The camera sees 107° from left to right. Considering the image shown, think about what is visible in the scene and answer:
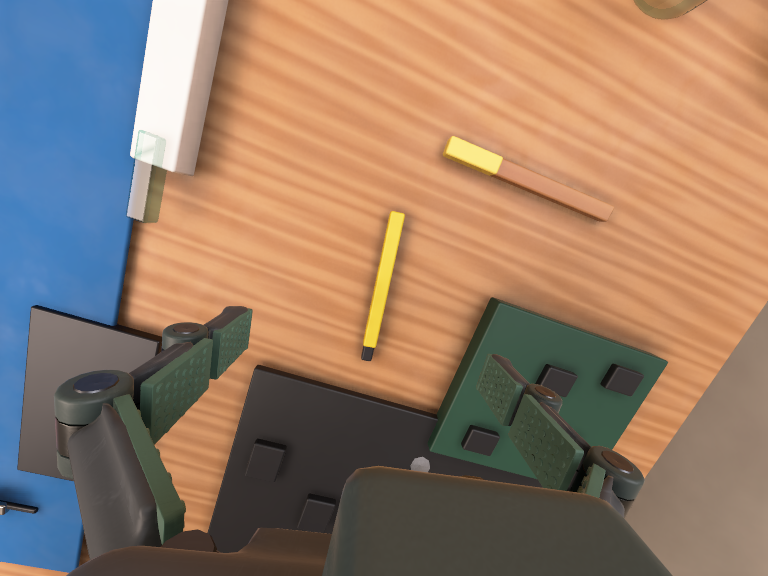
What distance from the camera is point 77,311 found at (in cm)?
23.6

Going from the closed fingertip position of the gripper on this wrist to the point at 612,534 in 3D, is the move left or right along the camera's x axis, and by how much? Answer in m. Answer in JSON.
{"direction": "right", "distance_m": 0.030}

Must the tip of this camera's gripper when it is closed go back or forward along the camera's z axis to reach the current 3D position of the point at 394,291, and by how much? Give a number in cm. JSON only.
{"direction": "forward", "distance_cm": 8.8}

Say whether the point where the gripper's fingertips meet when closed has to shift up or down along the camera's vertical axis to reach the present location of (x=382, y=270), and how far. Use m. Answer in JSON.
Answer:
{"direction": "up", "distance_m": 0.051}

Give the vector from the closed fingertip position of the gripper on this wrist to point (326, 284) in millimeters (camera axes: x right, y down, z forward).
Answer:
(-43, -40, 83)

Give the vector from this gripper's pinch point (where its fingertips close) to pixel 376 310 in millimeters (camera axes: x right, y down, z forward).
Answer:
(1, -17, 79)

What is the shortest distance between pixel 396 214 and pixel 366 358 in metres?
0.13

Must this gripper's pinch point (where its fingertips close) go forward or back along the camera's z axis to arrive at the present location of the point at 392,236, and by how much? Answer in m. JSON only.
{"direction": "forward", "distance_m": 0.064}

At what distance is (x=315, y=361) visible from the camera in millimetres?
269

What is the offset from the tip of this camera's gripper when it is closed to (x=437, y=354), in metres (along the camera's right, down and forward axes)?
(0.059, 0.027, 0.106)

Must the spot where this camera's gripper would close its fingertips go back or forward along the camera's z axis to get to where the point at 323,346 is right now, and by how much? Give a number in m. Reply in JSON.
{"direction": "forward", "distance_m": 0.097}

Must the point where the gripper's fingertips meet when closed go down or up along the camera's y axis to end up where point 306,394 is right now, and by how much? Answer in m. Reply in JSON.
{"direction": "down", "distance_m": 0.061}

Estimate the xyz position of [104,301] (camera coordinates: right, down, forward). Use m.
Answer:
(-0.231, 0.011, 0.235)

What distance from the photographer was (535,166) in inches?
9.31

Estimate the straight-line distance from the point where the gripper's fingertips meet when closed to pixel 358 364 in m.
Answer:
0.11

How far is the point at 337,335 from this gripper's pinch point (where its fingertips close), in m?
0.10

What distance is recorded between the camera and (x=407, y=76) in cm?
21.5

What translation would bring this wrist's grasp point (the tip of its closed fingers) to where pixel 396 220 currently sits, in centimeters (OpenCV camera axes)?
(1.8, -9.1, 6.1)
